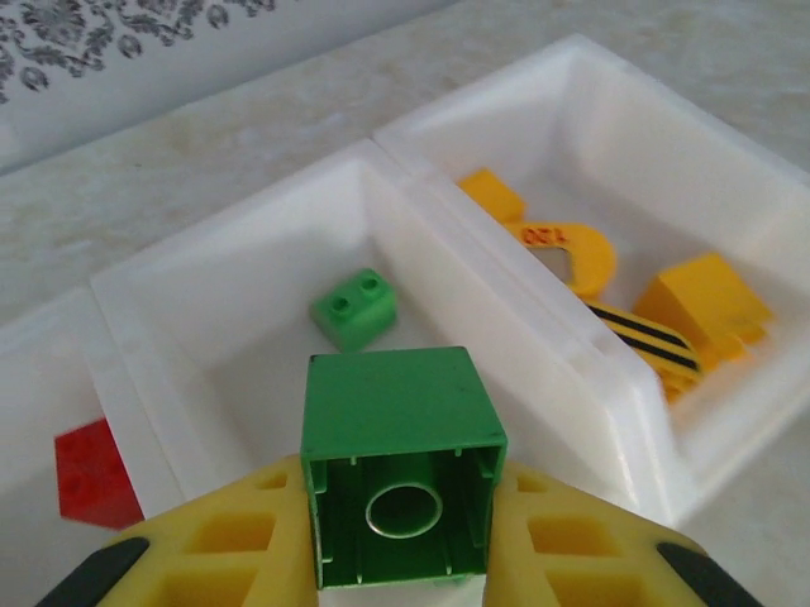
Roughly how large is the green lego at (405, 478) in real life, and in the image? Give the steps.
Physical size ≈ 4.2 cm
Edge pixels: (396, 350), (413, 578)
Size in the image = √((413 − 396)² + (578 − 350)²) = 229 px
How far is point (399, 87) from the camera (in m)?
0.345
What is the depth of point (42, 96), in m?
0.311
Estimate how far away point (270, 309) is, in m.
0.233
